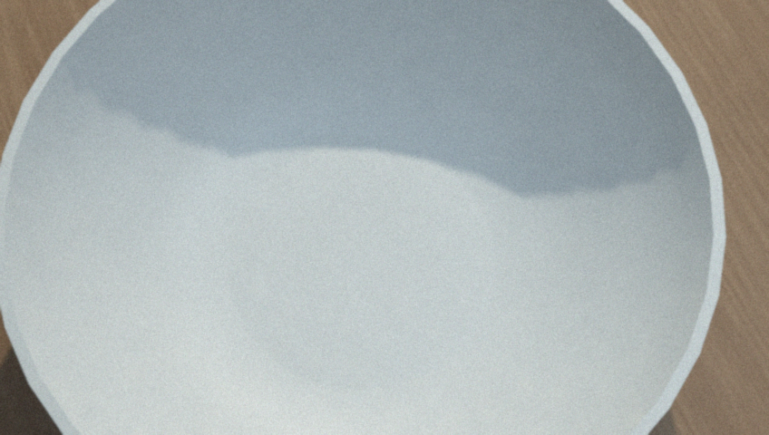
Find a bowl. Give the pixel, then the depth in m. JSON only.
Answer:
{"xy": [359, 220], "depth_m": 0.370}

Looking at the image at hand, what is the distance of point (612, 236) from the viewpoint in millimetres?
353

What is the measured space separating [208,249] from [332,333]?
0.043 m

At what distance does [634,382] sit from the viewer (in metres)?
0.320

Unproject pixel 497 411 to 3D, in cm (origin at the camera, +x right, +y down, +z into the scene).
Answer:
(3.0, 5.1, 34.0)

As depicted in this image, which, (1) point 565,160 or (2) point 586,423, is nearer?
(2) point 586,423

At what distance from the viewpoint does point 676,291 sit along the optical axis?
32.8 cm

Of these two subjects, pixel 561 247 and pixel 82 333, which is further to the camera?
pixel 561 247

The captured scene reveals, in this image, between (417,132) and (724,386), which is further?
(417,132)

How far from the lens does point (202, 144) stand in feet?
1.228

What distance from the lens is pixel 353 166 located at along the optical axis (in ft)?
1.237

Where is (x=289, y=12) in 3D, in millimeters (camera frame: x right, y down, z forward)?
(-27, -60, 377)

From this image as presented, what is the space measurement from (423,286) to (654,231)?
2.56 inches

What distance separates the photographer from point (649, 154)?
34.9 centimetres

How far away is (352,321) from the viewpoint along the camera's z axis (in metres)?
0.357

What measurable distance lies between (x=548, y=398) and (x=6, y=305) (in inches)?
5.42

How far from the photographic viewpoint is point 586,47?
361 millimetres

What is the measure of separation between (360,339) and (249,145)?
0.068m
